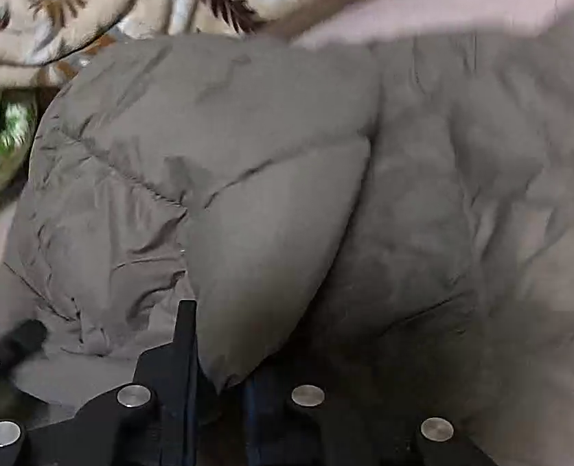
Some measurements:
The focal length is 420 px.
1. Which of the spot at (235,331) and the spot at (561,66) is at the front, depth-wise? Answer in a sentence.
The spot at (235,331) is the nearer one.
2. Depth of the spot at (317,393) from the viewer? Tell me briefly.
8.4 centimeters from the camera.
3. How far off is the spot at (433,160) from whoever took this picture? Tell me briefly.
Depth: 15.8 centimeters.
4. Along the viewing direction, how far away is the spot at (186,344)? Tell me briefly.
Looks like 10.3 centimeters.
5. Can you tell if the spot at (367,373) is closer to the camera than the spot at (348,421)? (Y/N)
N
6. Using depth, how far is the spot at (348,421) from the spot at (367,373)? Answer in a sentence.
It's about 6.3 centimeters.
